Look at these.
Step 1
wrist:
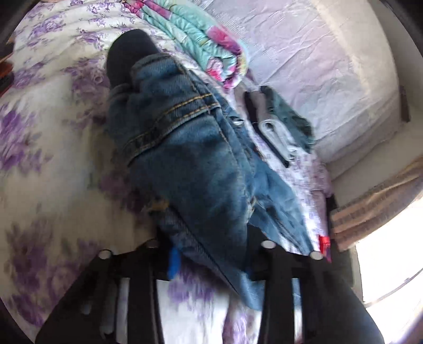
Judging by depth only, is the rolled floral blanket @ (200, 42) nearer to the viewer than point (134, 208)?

no

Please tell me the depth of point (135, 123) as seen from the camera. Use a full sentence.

The image puts point (135, 123) at a depth of 7.3cm.

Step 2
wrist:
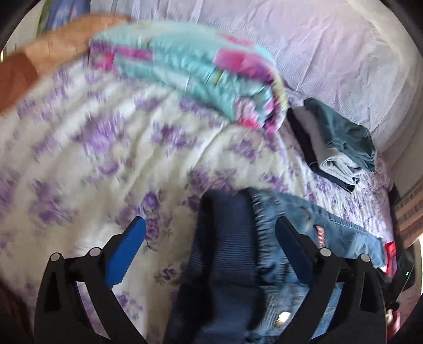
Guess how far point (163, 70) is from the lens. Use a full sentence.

Point (163, 70) has a depth from the camera of 22.3cm.

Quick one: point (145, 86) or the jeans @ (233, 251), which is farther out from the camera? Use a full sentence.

For the jeans @ (233, 251) versus point (145, 86), the deeper object is point (145, 86).

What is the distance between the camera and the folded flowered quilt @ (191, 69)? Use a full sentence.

Seen from the camera, the folded flowered quilt @ (191, 69) lies at a depth of 22.2cm.

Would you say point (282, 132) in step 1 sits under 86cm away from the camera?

yes

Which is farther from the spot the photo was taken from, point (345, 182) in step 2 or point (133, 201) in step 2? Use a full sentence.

As for point (345, 182) in step 2 and point (133, 201) in step 2, the farther away is point (345, 182) in step 2.

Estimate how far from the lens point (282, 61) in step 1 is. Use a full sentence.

The distance between the lens and point (282, 61) in step 1 is 58.9cm.

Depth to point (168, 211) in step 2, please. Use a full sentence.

Point (168, 211) in step 2 appears at a camera distance of 12.9cm.

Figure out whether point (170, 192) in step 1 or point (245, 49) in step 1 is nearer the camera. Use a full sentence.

Checking point (245, 49) in step 1 against point (170, 192) in step 1, the one with less depth is point (170, 192) in step 1.

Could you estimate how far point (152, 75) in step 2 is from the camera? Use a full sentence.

Seen from the camera, point (152, 75) in step 2 lies at a depth of 22.6cm.

